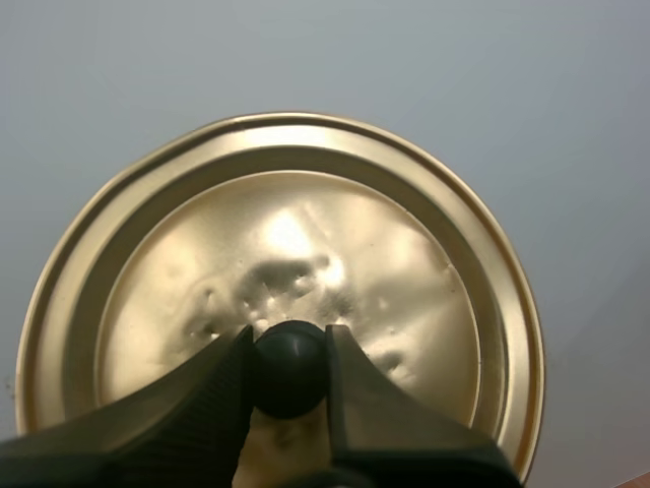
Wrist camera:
The surface at [21, 22] sits 10 in from the camera.
The surface at [534, 53] sits 11 in from the camera.
The surface at [525, 146] sits 12 in from the camera.
The surface at [570, 313] sits 15 in from the camera.
The surface at [549, 165] sits 12 in from the camera.
